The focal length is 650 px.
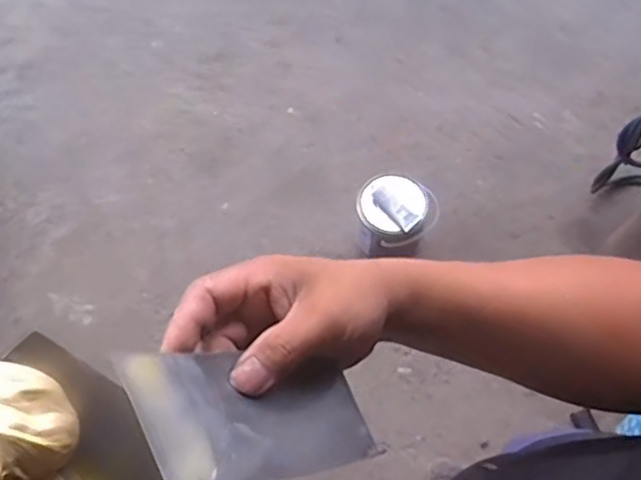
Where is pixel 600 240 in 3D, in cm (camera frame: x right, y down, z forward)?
(73.3, 0.3, 168.6)

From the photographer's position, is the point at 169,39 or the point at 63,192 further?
the point at 169,39

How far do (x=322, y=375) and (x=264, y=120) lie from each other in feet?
5.043

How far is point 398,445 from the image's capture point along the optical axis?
55.65 inches

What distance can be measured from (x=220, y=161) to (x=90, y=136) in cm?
37.2

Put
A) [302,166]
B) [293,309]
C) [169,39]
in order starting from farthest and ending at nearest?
[169,39]
[302,166]
[293,309]

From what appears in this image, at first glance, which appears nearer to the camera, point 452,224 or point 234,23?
point 452,224

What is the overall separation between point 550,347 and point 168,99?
1643 mm

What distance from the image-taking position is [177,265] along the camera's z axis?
1605mm

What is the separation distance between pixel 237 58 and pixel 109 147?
1.487 ft

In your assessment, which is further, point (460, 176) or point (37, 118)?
point (37, 118)

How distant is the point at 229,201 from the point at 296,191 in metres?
0.177

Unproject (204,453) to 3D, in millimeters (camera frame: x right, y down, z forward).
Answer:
(-53, 98, 293)

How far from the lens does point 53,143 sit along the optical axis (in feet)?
5.872

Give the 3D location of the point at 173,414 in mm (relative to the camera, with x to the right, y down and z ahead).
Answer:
(-67, 80, 294)

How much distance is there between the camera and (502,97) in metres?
1.844

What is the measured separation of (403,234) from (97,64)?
1.096m

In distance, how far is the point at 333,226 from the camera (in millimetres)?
1642

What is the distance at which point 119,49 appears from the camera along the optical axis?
195.2cm

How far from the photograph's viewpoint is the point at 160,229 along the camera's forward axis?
1.622 meters

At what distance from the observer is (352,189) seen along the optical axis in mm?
1757

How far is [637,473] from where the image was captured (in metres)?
0.293

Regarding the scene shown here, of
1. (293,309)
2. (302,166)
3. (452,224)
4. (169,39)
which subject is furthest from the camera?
(169,39)
